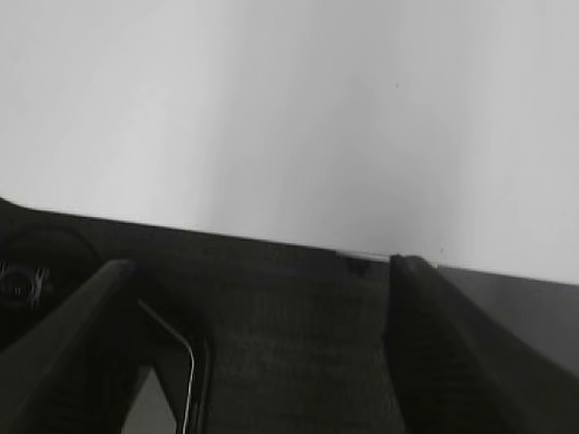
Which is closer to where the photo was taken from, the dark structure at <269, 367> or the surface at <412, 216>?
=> The surface at <412, 216> is nearer the lens.
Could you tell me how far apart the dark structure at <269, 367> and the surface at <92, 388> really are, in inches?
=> Close to 36.2 in.
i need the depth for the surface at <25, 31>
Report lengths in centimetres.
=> That's 27.2 cm.
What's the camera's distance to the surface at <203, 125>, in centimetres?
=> 28.0 cm.
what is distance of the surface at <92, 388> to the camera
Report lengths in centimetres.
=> It's about 9.2 cm away.
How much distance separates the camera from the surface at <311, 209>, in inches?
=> Somewhere near 11.2 in.
